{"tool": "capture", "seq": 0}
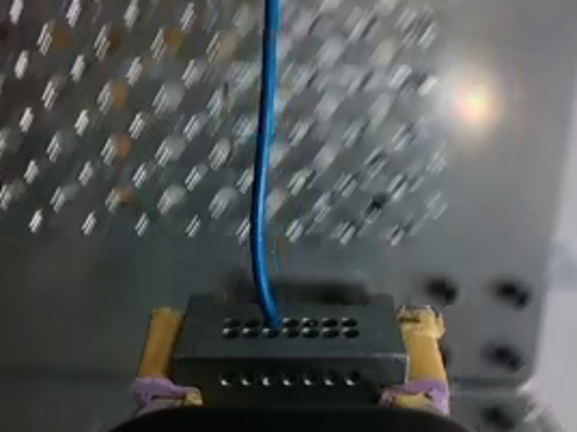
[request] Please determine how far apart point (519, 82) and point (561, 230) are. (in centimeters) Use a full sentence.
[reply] Measured point to point, point (519, 82) and point (561, 230) are 7 centimetres apart.
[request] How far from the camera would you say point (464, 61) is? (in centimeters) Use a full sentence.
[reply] In camera coordinates, point (464, 61) has a depth of 24 centimetres.
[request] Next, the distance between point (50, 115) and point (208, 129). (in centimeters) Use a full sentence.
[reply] The distance of point (50, 115) from point (208, 129) is about 6 centimetres.
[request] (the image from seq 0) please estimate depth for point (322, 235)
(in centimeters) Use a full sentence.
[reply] Relative to the camera, point (322, 235) sits at a depth of 26 centimetres.
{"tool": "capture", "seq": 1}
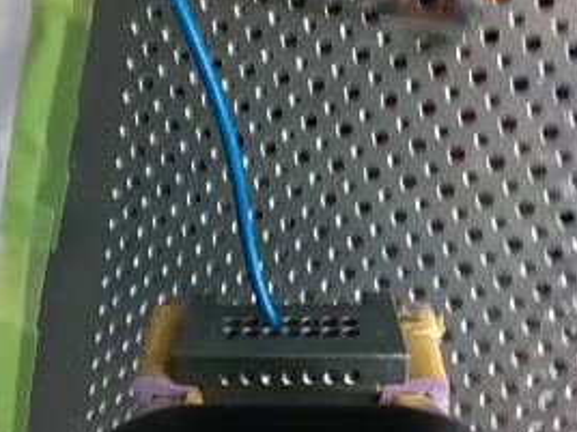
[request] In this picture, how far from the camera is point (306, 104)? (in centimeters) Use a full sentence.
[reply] Along the camera's viewing axis, point (306, 104) is 34 centimetres out.
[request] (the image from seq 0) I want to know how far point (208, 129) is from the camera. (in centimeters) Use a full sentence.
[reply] The camera sees point (208, 129) at a depth of 25 centimetres.
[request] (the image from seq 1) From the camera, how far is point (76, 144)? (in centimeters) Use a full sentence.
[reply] Looking through the camera, point (76, 144) is about 38 centimetres away.
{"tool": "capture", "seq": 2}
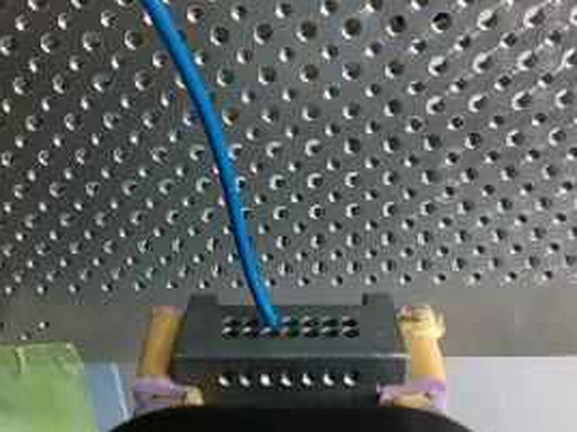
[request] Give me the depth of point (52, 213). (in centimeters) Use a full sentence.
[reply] Point (52, 213) is at a depth of 36 centimetres.
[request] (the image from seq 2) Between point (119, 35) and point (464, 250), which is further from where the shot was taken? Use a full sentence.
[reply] For point (464, 250) versus point (119, 35), the deeper object is point (464, 250).
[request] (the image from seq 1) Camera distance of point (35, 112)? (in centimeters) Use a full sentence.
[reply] Point (35, 112) is at a depth of 39 centimetres.
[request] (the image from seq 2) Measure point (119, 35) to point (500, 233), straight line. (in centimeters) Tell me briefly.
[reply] Straight-line distance, point (119, 35) to point (500, 233): 22 centimetres.
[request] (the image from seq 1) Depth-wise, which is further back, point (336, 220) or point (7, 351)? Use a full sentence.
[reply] Looking at point (336, 220) and point (7, 351), the one further back is point (7, 351).
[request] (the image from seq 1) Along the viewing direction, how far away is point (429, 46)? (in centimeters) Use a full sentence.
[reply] The distance from the camera to point (429, 46) is 32 centimetres.
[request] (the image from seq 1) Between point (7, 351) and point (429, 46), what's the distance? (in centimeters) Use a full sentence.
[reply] The distance separating point (7, 351) and point (429, 46) is roughly 34 centimetres.
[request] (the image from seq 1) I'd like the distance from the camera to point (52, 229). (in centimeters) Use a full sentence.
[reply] Seen from the camera, point (52, 229) lies at a depth of 40 centimetres.
